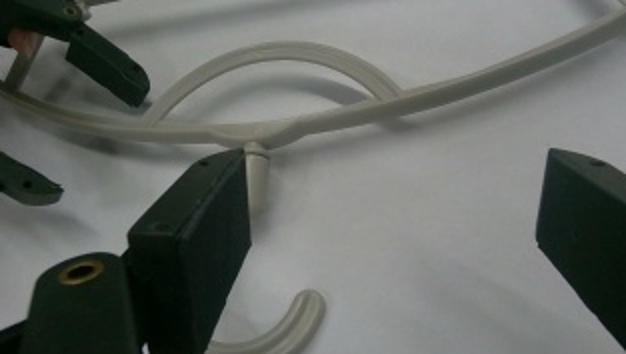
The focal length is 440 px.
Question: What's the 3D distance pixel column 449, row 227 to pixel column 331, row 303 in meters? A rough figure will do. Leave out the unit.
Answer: 0.05

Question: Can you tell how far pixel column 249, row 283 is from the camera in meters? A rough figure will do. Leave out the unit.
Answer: 0.17

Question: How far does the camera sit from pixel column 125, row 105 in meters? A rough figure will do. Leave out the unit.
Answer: 0.24

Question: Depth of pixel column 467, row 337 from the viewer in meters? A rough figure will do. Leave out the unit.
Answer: 0.14

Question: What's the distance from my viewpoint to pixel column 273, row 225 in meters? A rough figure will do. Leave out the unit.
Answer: 0.18

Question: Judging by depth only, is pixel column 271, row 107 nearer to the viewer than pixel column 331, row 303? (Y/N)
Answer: N

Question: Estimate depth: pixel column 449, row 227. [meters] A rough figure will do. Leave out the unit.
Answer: 0.16

